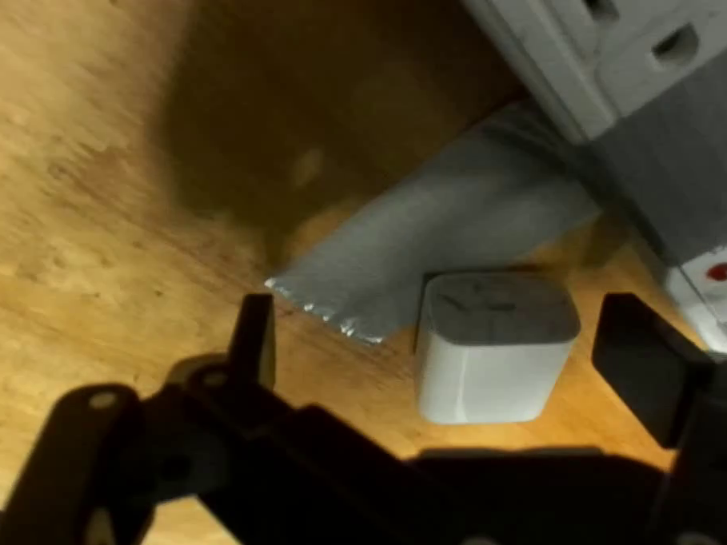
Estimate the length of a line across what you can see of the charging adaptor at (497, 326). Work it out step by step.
Actual span ≈ 5.0 cm
Opposite edges: (497, 271), (497, 423)
Apparent span = 423 - 271 = 152 px
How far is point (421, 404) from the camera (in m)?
0.195
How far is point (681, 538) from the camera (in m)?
0.069
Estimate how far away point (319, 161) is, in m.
0.153
